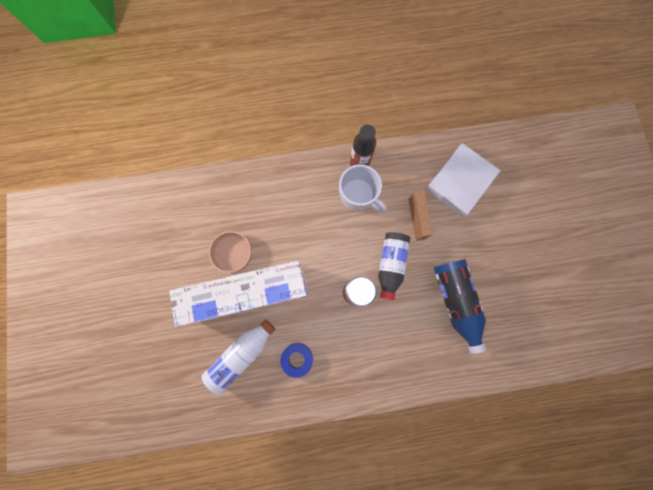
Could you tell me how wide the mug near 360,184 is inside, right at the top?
Around 3.1 in
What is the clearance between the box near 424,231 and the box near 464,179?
Around 1.1 in
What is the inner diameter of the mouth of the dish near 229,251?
Around 3.2 in
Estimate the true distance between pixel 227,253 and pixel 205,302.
Around 5.8 in
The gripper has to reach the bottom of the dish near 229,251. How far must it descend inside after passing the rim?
Around 0.9 in
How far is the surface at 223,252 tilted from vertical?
Around 90°
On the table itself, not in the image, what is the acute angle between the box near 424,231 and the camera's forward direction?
Around 9°
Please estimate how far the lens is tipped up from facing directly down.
Around 9°
